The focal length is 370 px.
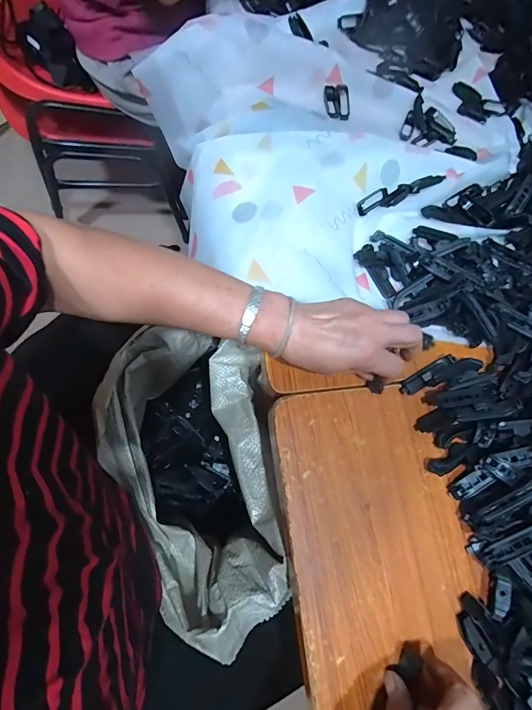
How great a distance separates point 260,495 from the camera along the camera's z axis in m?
0.437

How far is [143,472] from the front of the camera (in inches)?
17.04

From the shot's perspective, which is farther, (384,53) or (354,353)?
(384,53)

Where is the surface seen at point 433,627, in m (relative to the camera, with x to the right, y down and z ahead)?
(0.159, 0.258, 0.347)

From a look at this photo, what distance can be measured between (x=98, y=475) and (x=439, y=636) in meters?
0.355

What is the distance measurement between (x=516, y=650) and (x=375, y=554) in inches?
5.38

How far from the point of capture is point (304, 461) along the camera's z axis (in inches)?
14.84

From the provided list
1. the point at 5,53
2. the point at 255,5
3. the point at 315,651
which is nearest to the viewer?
the point at 315,651

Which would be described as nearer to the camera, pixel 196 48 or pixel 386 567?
pixel 386 567

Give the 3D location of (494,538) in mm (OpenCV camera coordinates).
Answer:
(227, 182, 364)

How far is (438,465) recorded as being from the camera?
1.257 ft

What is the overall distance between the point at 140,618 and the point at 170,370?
273 mm

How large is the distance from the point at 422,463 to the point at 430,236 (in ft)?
0.916

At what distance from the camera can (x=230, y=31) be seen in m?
0.473

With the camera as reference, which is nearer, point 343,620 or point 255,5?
point 343,620

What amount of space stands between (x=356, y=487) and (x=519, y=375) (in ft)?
0.731

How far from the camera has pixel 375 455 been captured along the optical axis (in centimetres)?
38.9

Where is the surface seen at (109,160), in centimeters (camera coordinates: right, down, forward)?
(-35.2, -43.8, 82.5)

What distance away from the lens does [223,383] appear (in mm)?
499

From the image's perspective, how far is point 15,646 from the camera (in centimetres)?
20.1

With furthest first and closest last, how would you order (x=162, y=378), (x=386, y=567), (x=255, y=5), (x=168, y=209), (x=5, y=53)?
(x=168, y=209) > (x=5, y=53) > (x=255, y=5) > (x=162, y=378) > (x=386, y=567)

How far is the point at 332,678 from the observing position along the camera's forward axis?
0.322m

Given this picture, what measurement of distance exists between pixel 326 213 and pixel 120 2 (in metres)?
0.491
